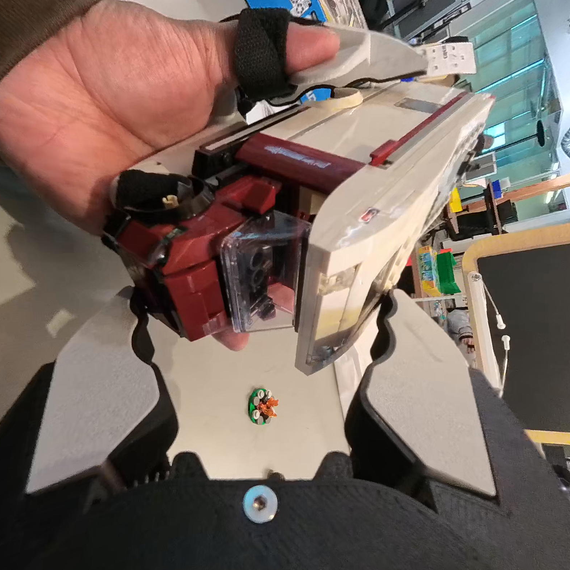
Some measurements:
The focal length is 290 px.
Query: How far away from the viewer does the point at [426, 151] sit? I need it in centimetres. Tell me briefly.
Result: Roughly 11.4 centimetres.
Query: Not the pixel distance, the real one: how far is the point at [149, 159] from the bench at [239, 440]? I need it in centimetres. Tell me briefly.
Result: Just about 22.0 centimetres.
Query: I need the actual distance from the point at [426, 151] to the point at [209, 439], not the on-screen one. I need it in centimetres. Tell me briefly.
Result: Roughly 22.6 centimetres in a straight line.
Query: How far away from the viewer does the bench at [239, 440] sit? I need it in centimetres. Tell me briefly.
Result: Around 23.9 centimetres.
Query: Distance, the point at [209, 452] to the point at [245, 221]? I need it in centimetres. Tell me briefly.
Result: About 19.7 centimetres.
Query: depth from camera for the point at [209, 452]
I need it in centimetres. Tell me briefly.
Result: About 21.4 centimetres.
